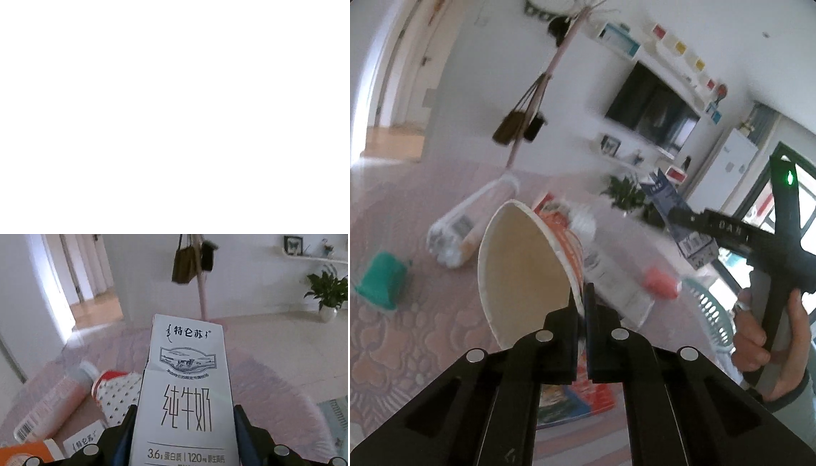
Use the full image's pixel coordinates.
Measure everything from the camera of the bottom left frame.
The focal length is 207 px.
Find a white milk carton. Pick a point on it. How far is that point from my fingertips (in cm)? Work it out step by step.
Where the fingertips would meet: pixel (188, 418), depth ≈ 12.9 cm
White milk carton: pixel (184, 410), depth ≈ 10.5 cm
Forward = object depth − fingertip depth = 10.5 − 12.9 = -2.4 cm
Right of the fingertips ≈ -0.3 cm
Down from the fingertips ≈ -1.1 cm
Total distance = √(forward² + right² + down²) = √((-2.4)² + (-0.3)² + (-1.1)²) = 2.7 cm
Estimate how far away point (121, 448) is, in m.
0.08
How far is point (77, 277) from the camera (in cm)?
268.2
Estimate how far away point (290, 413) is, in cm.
22.8
